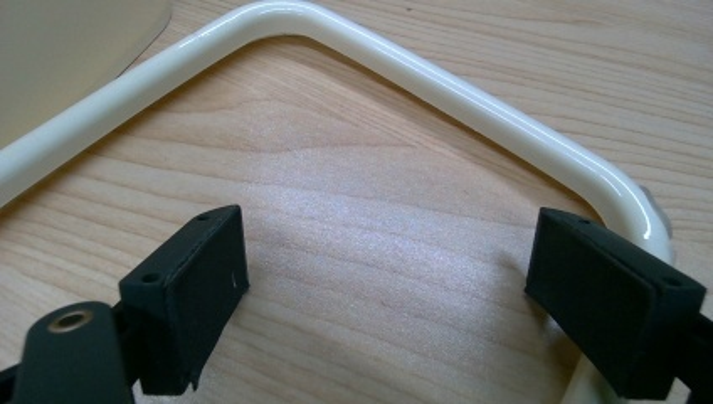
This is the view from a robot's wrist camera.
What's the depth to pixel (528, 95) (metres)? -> 0.137
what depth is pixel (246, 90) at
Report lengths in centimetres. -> 13.8
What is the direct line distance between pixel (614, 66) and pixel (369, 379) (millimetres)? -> 151
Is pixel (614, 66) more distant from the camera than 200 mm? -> no
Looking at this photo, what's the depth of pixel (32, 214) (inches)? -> 4.4
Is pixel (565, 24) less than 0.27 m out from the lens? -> yes
